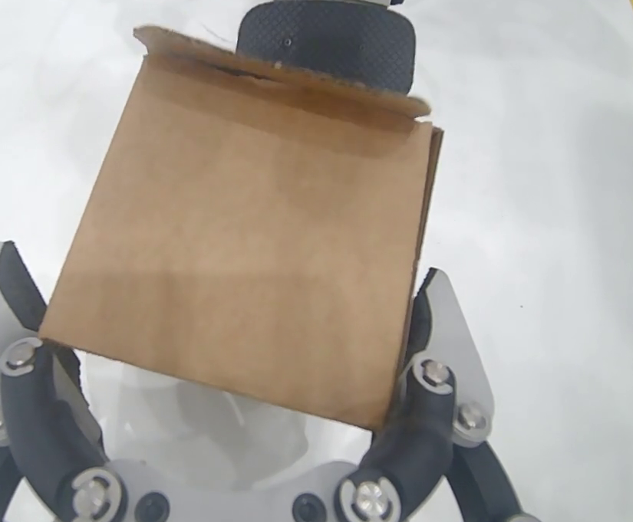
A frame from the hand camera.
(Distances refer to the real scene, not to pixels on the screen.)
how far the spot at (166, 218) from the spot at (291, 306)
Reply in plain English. The 3D distance between the spot at (166, 218) and the spot at (291, 306) comes to 3.7 cm.
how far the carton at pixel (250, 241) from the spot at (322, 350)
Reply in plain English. The 3D distance between the carton at pixel (250, 241) and the spot at (322, 350) comes to 3.1 cm.
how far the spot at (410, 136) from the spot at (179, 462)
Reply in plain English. The 3D distance between the spot at (410, 136) and the spot at (179, 462) comes to 14.3 cm.
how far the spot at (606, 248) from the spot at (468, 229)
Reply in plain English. The 3D distance between the spot at (606, 248) and the spot at (468, 229) comes to 8.1 cm.
